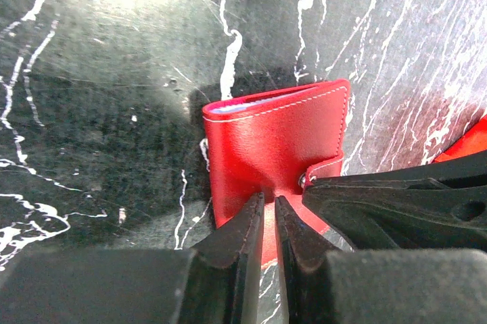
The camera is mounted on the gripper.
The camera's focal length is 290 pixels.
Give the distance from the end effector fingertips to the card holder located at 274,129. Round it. 4 cm
